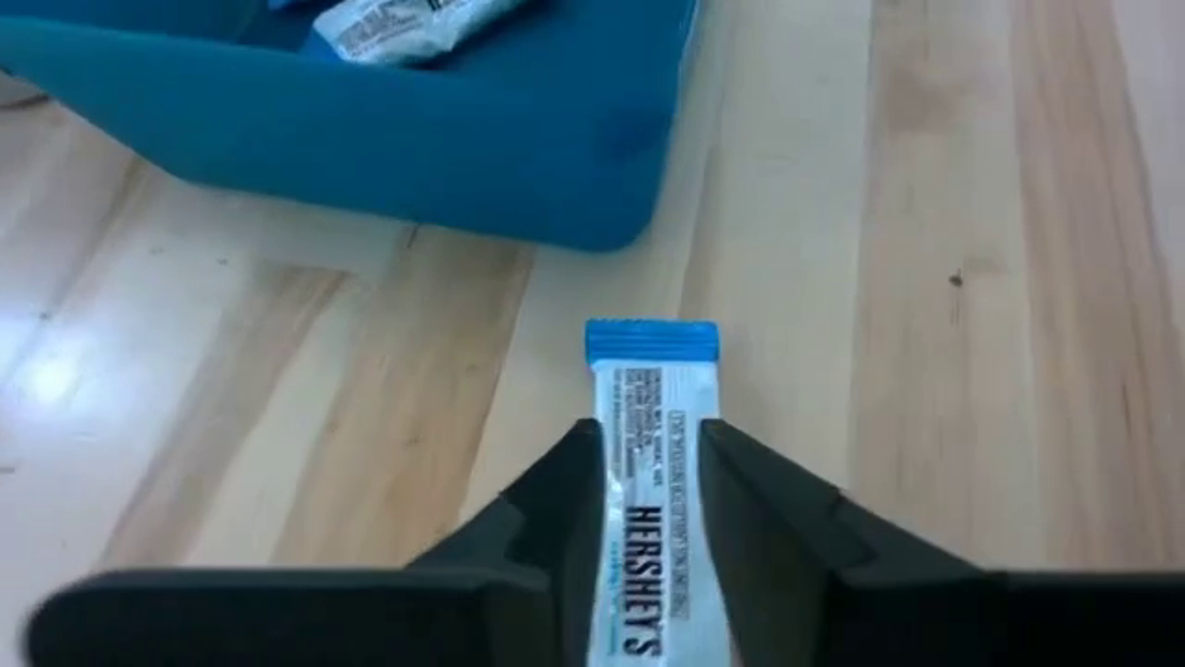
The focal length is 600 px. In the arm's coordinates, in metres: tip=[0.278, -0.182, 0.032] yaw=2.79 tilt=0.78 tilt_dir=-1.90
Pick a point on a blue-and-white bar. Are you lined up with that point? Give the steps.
Blue-and-white bar: at (650, 486)
Going straight down, the gripper lands at: (648, 465)
Offset right in the picture ≈ 0.000 m
Offset up in the picture ≈ -0.004 m
Picture right, in the arm's axes = (cos(yaw), sin(yaw)) = (cos(2.79), sin(2.79)) = (-0.939, 0.344)
Picture up, in the arm's axes = (-sin(yaw), cos(yaw)) = (-0.344, -0.939)
Move = offset right × picture right + offset up × picture up = 0.000 × (-0.939, 0.344) + (-0.004) × (-0.344, -0.939) = (0.001, 0.004) m
New position = tip + move = (0.278, -0.182) + (0.001, 0.004) = (0.279, -0.178) m
Distance to move = √(0.001² + 0.004²) = 0.004 m
Lined up (within 0.02 m)? 0.004 < 0.02, so yes
